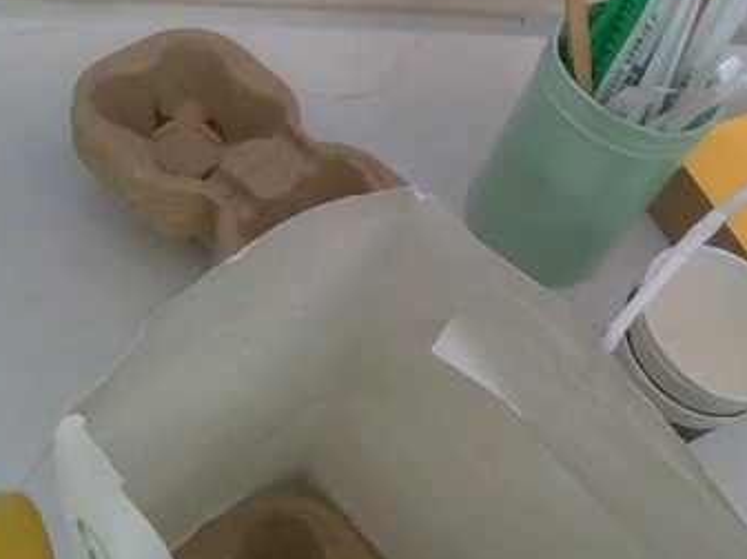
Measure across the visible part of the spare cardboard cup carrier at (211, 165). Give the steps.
Physical size ~ 10.8 cm
Edge pixels: (158, 231), (280, 82)
Size in the image = sqrt((280 - 158)**2 + (231 - 82)**2) = 193 px
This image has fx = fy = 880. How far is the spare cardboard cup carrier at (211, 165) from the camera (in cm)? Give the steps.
Depth = focal length * physical size / size in the image = 880 * 10.8 / 193 = 49.2 cm
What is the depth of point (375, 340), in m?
0.302
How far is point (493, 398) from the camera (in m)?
0.272
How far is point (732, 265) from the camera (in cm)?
45.4
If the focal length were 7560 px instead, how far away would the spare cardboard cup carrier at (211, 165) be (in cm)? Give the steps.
Depth = focal length * physical size / size in the image = 7560 * 10.8 / 193 = 423.0 cm
